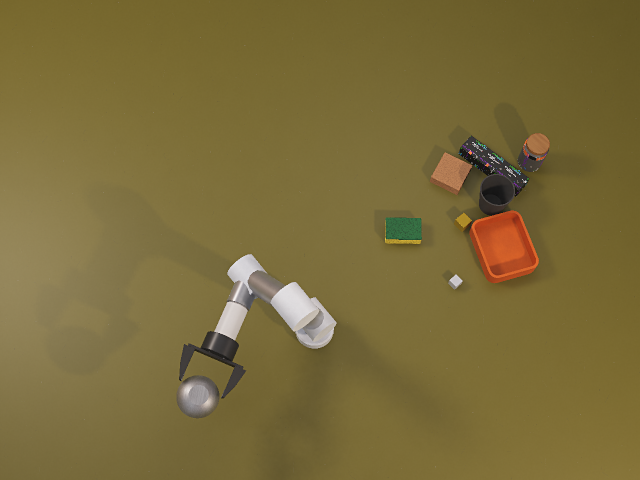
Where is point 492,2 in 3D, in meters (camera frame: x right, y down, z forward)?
(0.481, -0.662, 2.538)

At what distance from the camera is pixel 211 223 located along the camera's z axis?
2289 mm

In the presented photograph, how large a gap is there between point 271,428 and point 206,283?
0.390m

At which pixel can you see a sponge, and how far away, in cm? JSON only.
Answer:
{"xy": [403, 230], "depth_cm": 225.2}

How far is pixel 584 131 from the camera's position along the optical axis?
2.393 meters

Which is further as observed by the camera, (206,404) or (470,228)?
(470,228)

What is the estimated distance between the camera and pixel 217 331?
1.941 metres

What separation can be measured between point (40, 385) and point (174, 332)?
1.092 feet

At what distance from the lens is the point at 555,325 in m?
2.201

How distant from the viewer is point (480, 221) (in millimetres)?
2256

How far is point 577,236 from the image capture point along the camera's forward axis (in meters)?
2.286

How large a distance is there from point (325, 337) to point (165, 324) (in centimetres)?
38.9

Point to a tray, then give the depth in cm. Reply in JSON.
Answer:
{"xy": [503, 246], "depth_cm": 227.1}

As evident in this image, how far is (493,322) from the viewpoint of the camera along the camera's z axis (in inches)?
86.71

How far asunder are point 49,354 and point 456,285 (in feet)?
3.246

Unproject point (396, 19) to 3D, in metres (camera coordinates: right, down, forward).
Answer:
(0.211, -0.609, 2.514)

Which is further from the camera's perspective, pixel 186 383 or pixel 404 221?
pixel 404 221

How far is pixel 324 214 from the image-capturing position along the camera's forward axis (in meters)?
2.301

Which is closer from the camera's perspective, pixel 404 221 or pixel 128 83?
pixel 404 221
